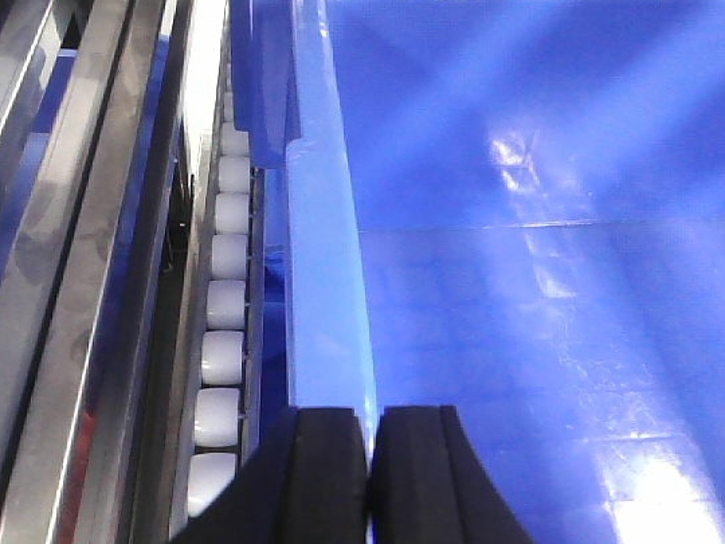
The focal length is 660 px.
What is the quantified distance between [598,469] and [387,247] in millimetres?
176

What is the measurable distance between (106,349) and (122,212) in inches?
3.71

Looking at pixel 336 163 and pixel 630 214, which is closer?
pixel 336 163

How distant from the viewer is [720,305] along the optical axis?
428mm

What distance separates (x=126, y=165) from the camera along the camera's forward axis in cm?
43.0

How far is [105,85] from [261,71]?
0.527ft

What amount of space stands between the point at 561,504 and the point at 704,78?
0.780ft

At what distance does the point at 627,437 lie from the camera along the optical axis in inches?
14.11

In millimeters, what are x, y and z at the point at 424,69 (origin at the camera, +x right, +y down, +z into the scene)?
(32, -105, 342)

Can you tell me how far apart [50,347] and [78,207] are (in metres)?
0.099

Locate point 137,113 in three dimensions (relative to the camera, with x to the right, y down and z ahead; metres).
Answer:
(-0.160, -0.113, 0.470)

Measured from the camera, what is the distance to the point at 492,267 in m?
0.424

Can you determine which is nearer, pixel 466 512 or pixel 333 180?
pixel 466 512

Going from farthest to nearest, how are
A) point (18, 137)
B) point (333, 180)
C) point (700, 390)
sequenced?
point (18, 137), point (700, 390), point (333, 180)

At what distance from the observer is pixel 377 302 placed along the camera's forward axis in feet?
1.339

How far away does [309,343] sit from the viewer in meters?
0.177

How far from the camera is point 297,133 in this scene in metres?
0.245

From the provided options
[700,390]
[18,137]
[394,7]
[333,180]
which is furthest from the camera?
[18,137]

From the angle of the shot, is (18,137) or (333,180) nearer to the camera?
(333,180)

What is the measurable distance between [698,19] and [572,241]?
147mm

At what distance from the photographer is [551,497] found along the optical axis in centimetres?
33.4

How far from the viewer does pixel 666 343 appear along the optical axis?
399mm

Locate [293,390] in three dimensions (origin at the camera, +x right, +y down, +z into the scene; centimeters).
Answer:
(-1.8, 3.0, 17.1)
